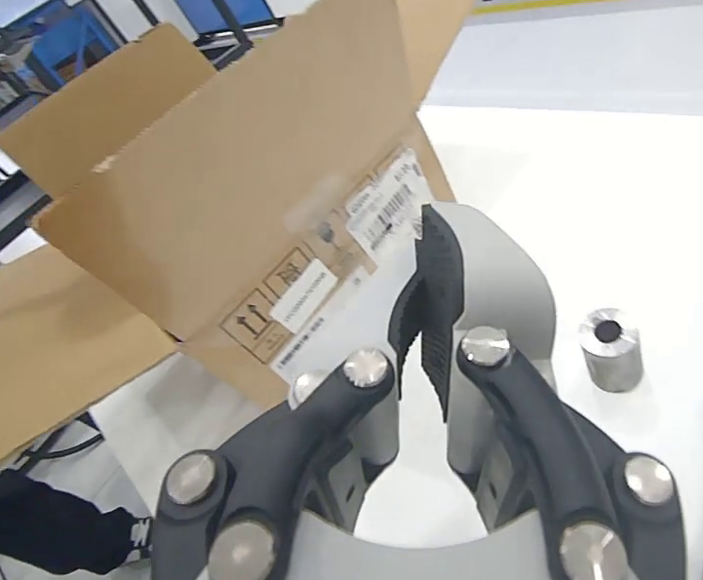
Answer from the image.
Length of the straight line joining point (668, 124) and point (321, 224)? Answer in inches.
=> 14.9 inches
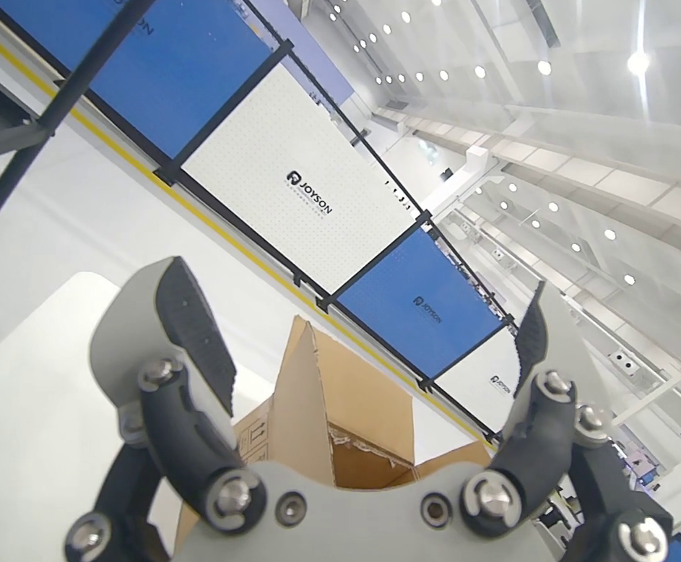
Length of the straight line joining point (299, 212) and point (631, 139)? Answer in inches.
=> 219.2 inches
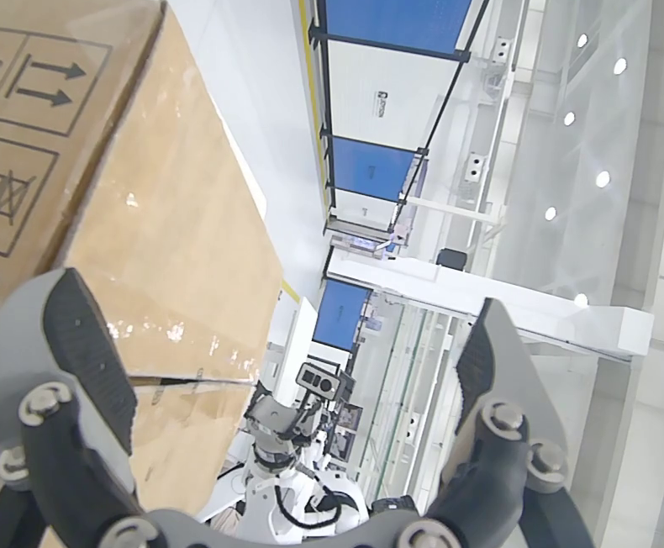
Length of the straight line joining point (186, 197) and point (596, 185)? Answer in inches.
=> 243.8 inches
